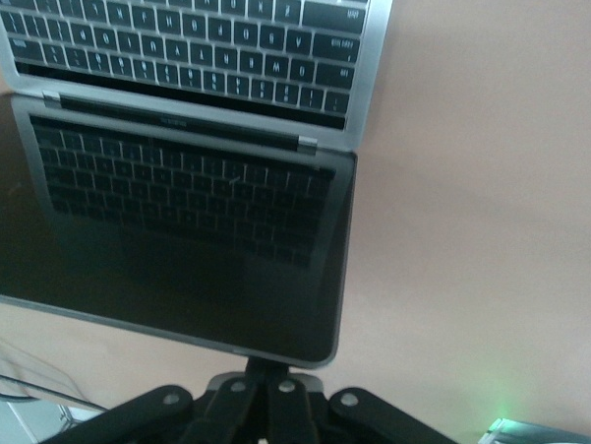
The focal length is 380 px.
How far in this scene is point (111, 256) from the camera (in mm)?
180

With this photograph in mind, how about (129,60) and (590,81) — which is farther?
(129,60)

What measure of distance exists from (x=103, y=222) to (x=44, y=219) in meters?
0.03

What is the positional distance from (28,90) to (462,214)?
37.8 centimetres

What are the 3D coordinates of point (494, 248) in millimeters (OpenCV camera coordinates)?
(176, 24, 334)

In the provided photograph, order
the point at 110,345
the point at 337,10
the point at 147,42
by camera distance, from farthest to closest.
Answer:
the point at 110,345, the point at 147,42, the point at 337,10

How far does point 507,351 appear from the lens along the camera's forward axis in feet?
1.33

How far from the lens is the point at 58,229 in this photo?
19.2 centimetres

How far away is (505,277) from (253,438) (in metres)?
0.31

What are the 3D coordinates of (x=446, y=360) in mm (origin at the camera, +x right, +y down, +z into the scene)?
(173, 158, 430)

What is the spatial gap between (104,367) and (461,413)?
1.677 ft

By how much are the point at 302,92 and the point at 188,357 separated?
399 mm

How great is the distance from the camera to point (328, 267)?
0.614ft

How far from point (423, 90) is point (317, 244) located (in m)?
0.15

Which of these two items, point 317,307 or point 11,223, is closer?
point 317,307

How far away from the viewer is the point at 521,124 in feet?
0.89

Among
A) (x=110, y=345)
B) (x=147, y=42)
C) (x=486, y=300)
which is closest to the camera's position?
(x=147, y=42)

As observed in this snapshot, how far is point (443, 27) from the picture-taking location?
0.24 meters

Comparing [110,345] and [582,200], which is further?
[110,345]

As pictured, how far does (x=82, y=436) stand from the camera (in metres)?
0.09

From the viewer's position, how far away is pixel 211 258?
186 mm

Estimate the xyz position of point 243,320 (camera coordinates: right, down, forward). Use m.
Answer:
(-0.021, 0.040, 0.157)

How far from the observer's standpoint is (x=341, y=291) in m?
0.17
